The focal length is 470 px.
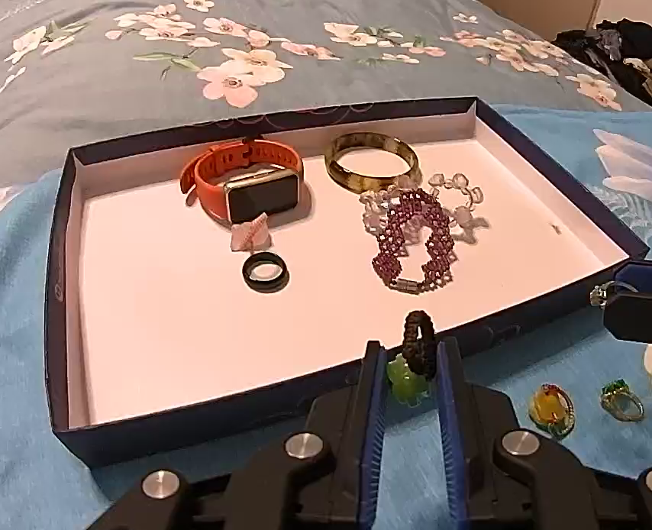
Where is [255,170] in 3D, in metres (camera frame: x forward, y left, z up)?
(0.299, 0.047, 0.060)

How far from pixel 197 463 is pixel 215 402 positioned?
35mm

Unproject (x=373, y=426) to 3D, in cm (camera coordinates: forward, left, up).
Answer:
(9.0, -0.9, -3.2)

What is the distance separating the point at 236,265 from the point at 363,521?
0.181m

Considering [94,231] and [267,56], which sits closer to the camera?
[94,231]

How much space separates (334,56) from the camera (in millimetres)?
656

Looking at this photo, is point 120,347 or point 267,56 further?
point 267,56

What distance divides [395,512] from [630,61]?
172.6 cm

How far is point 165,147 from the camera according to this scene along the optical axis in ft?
0.914

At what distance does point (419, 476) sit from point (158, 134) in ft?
0.784

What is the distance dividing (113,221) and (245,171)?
0.298ft

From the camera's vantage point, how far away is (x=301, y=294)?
229 millimetres

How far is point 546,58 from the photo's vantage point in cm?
80.5

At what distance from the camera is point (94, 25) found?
1.957ft

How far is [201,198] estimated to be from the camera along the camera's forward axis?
0.851 feet

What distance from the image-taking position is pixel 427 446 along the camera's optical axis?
0.576ft

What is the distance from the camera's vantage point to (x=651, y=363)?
20.1 cm

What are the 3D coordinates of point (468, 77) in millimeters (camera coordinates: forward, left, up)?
(650, -210, 285)

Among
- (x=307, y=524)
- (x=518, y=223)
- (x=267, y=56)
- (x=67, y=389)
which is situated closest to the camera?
(x=307, y=524)

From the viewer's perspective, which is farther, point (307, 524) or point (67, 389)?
point (67, 389)

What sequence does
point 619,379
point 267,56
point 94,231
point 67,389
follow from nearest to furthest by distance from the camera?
point 67,389 < point 619,379 < point 94,231 < point 267,56

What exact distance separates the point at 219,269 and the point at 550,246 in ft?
0.635

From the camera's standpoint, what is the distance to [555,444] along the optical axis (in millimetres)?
75
